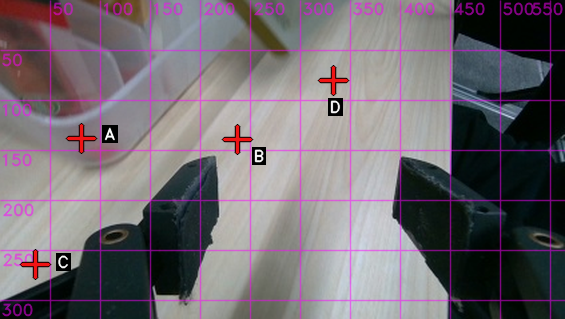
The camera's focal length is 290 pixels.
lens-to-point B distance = 19.2 centimeters
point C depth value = 13.6 centimeters
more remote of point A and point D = Point D
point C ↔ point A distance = 6.4 centimeters
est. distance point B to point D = 10.0 centimeters
